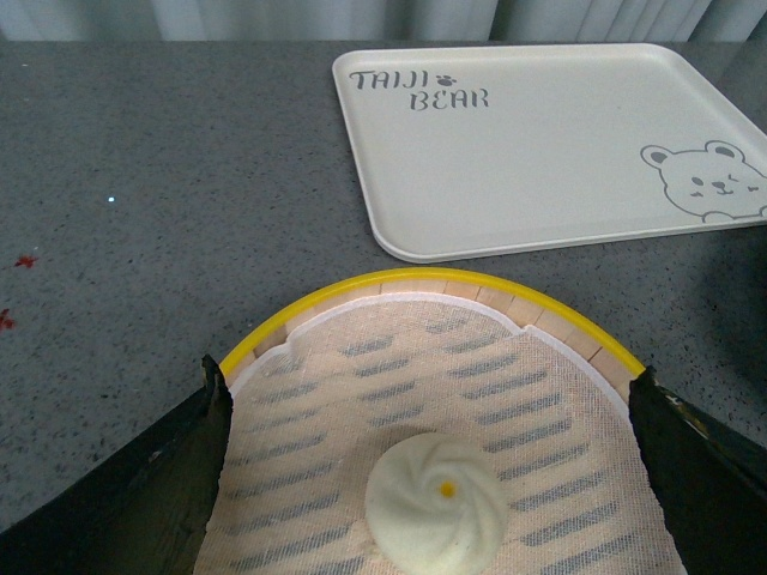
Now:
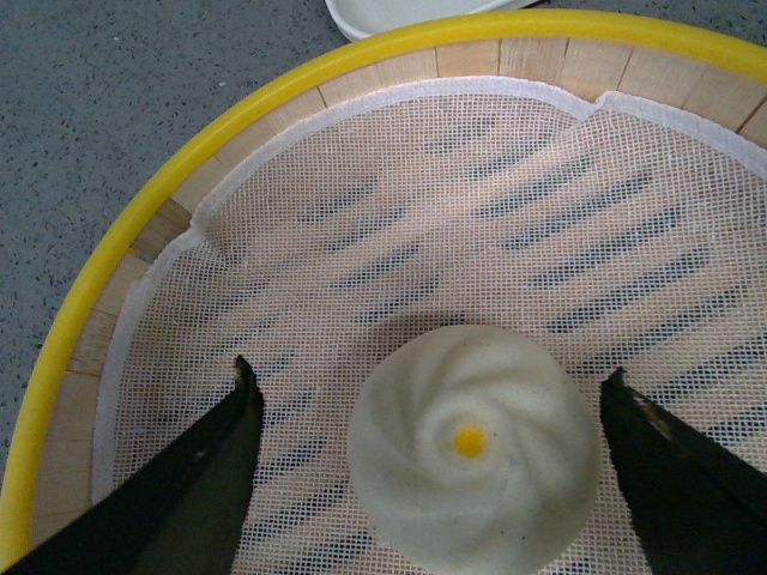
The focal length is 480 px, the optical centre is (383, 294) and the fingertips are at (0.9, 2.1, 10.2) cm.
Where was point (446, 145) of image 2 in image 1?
[438, 329]
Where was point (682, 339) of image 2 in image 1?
[554, 468]
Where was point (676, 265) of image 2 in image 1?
[555, 425]
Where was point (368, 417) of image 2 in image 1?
[389, 474]
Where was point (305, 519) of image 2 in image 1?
[320, 544]
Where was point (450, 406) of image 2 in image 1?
[439, 469]
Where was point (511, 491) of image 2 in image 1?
[464, 519]
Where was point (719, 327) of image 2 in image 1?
[573, 464]
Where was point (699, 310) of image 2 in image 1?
[564, 453]
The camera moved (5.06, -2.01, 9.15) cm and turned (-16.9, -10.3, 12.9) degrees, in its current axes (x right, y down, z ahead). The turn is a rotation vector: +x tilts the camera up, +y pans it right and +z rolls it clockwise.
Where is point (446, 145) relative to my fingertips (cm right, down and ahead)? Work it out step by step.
Match in image 1: (438, 329)
Lens distortion: small
Without the rotation = (438, 329) rotated by (16.9, 10.3, -12.9) degrees = (521, 160)
Shift in x = 521 - 446 = 75 px
Pixels from centre = 521 - 383 = 138 px
Depth = (focal length · move right - pixels from centre · move ahead) / shift = (480 · 5.06 - 138 · 9.15) / 75 = (2428.8 - 1262.7) / 75 = 1166.1 / 75 = 15.5 cm
Right of the camera = (x - centre x) · depth / focal length = (446 - 383) · 15.5 / 480 = 2.0 cm
Down from the camera = (y - centre y) · depth / focal length = (145 - 294) · 15.5 / 480 = -4.8 cm
From the fingertips = (right, down, depth) - fingertips = (2.0, -4.8, 15.5) - (0.9, 2.1, 10.2) = (1.1, -6.9, 5.3) cm
Would the fingertips close on that exact spot? no
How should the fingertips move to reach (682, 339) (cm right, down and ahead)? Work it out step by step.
Match in image 1: (554, 468)
Lens distortion: small
Without the rotation = (554, 468) rotated by (16.9, 10.3, -12.9) degrees = (668, 275)
Shift in y = 275 - 339 = -64 px
Pixels from centre = 275 - 294 = -19 px
Depth = (focal length · move down - pixels from centre · move ahead) / shift = (480 · (-2.01) - (-19) · 9.15) / (-64) = (-964.8 - (-173.85)) / (-64) = -790.95 / (-64) = 12.4 cm
Right of the camera = (x - centre x) · depth / focal length = (682 - 383) · 12.4 / 480 = 7.7 cm
Down from the camera = (y - centre y) · depth / focal length = (339 - 294) · 12.4 / 480 = 1.2 cm
From the fingertips = (right, down, depth) - fingertips = (7.7, 1.2, 12.4) - (0.9, 2.1, 10.2) = (6.8, -0.9, 2.2) cm
Would the fingertips close on that exact spot? no
